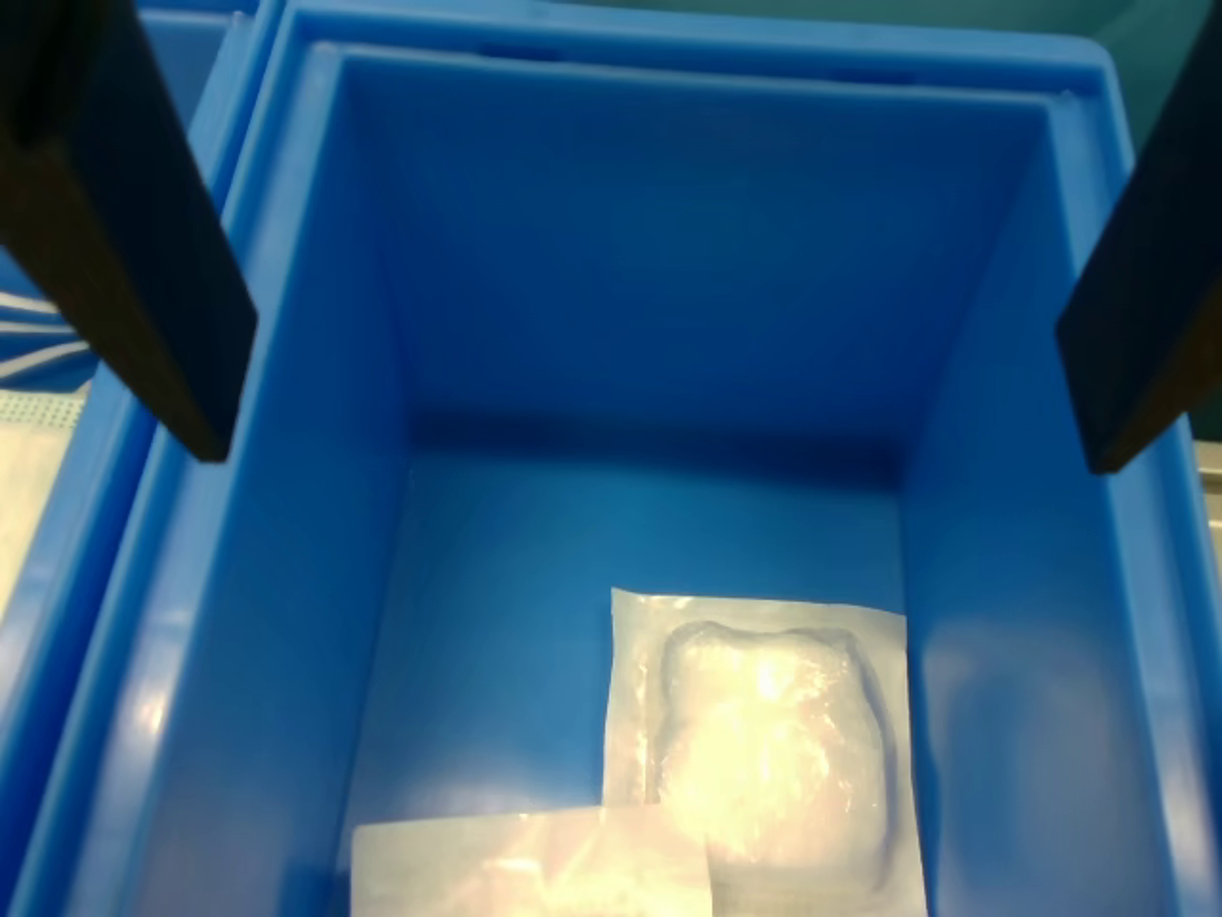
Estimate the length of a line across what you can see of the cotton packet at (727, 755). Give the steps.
True size: about 6.5 cm
Edge pixels: (607, 750), (910, 763)
Size in the image = sqrt((910 - 607)^2 + (763 - 750)^2) = 303 px
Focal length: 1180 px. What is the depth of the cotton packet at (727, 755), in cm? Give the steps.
Distance from the camera = focal length * true size / size in the image = 1180 * 6.5 / 303 = 25.3 cm
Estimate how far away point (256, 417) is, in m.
0.18
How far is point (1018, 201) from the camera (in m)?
0.22
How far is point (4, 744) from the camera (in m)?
0.14
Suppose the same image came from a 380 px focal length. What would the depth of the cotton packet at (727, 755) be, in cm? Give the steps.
Distance from the camera = focal length * true size / size in the image = 380 * 6.5 / 303 = 8.2 cm
